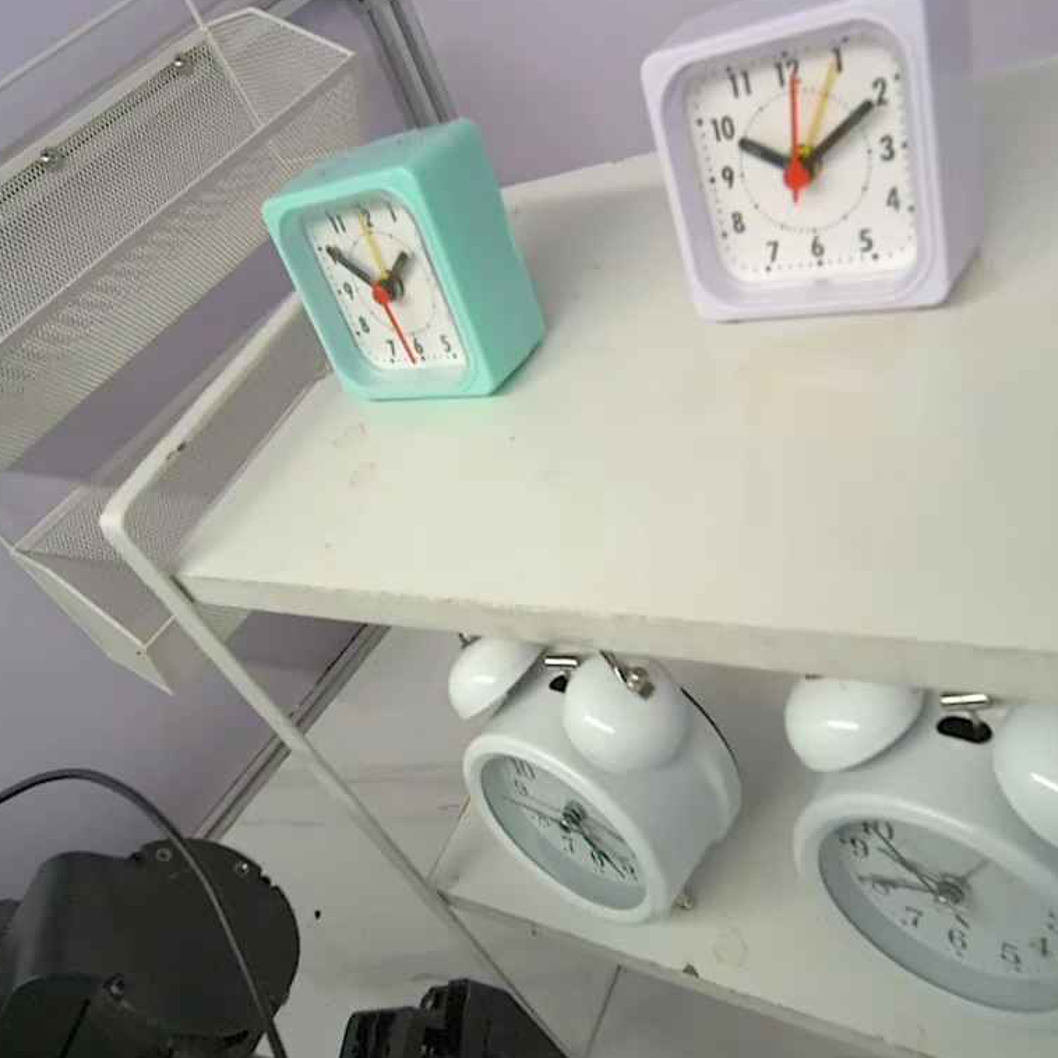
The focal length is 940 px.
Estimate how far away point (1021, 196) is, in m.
0.220
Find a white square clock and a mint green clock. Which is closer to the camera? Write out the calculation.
White square clock: at (808, 90), depth ≈ 19.5 cm
Mint green clock: at (390, 229), depth ≈ 24.8 cm
Depths: 19.5 < 24.8
Closer: white square clock
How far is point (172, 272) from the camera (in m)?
0.536
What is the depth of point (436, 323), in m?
0.258
